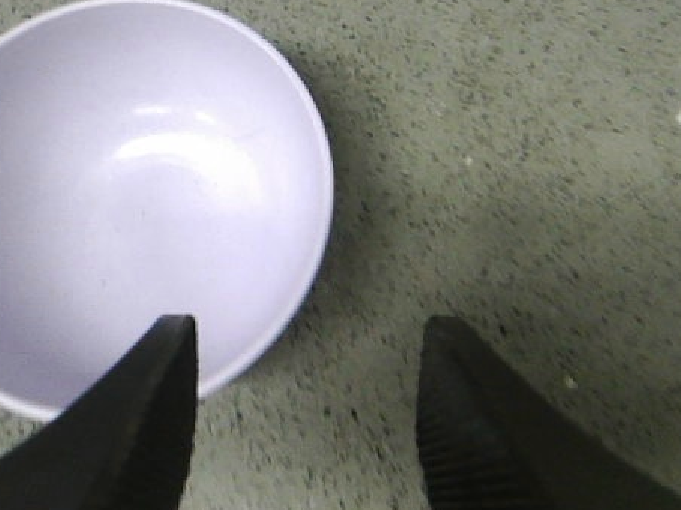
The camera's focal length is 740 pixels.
From the viewpoint of this photo, the bowl is 27.8 centimetres away.
To line up with the bowl, the gripper must shift left.
